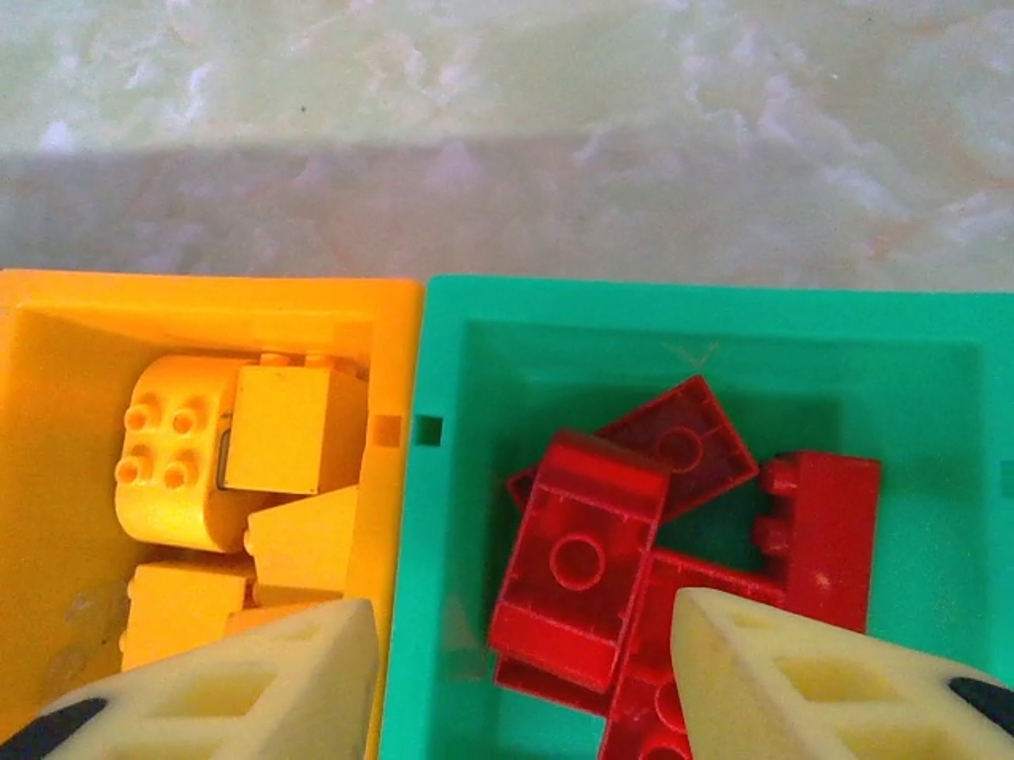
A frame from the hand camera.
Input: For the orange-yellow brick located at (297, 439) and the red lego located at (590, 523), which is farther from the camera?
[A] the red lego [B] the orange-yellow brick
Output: [B]
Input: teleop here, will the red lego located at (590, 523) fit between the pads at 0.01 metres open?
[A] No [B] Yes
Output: [A]
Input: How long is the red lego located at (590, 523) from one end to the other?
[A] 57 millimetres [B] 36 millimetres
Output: [A]
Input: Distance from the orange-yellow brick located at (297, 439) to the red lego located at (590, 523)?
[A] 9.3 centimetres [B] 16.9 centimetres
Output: [A]
